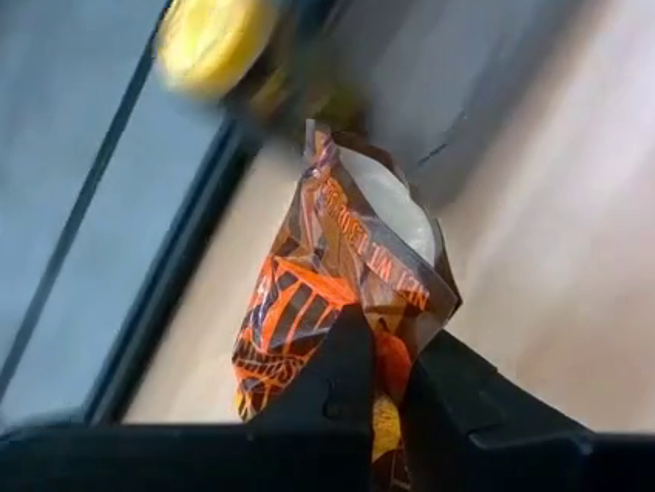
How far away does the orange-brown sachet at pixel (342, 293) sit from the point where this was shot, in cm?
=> roughly 11cm
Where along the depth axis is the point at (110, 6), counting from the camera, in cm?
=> roughly 185cm
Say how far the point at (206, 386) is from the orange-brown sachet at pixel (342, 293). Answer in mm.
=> roughly 226mm
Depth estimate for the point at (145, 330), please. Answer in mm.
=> roughly 319mm
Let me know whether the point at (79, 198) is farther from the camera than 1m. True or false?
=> true
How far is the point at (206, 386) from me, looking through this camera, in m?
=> roughly 0.30m
